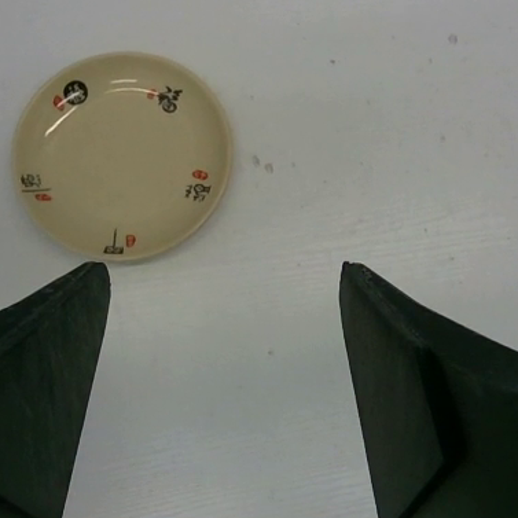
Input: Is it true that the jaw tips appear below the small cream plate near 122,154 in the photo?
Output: yes
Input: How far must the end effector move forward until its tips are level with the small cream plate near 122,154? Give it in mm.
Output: 194 mm
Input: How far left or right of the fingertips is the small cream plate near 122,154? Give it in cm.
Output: 7.9 cm left
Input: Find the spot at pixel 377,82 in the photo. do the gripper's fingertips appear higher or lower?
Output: lower
